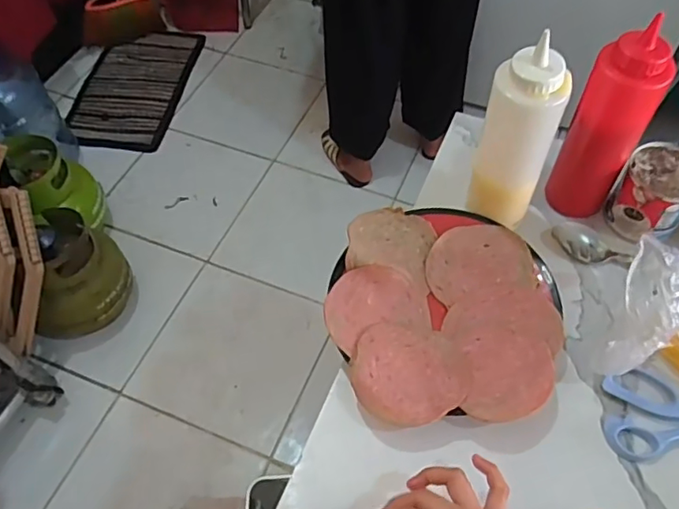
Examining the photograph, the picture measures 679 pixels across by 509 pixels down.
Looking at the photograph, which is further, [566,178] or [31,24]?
[31,24]

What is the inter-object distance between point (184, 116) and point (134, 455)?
3.624 ft

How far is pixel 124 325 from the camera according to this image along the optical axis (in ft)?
4.985

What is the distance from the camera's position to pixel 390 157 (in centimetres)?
174.7

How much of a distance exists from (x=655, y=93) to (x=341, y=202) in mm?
1234

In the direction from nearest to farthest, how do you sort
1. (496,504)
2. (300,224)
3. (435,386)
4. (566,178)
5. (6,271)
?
(496,504)
(435,386)
(566,178)
(6,271)
(300,224)

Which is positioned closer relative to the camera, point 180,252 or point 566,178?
point 566,178

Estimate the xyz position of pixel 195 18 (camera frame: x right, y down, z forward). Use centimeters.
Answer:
(-54.3, -89.7, 219.4)

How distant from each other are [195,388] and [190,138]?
86.6cm

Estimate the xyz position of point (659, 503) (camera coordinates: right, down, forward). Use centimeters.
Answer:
(26.2, 20.4, 45.5)

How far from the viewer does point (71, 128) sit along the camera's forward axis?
73.99 inches

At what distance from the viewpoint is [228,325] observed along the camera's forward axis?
1.449m

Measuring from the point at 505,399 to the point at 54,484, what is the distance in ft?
3.966

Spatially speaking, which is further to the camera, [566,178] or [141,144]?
[141,144]

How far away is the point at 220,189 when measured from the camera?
5.816 ft

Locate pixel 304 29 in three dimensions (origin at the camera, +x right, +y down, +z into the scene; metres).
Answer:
(-0.126, -0.808, 2.055)

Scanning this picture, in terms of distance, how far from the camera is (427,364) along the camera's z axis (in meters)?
0.517

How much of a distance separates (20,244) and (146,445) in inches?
20.85

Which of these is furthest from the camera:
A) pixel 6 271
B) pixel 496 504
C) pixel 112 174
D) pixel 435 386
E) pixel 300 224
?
pixel 112 174

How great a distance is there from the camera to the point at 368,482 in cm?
48.1

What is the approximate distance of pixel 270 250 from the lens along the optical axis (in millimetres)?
1554

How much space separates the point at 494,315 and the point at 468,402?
0.329 ft

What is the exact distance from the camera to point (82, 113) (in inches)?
75.96
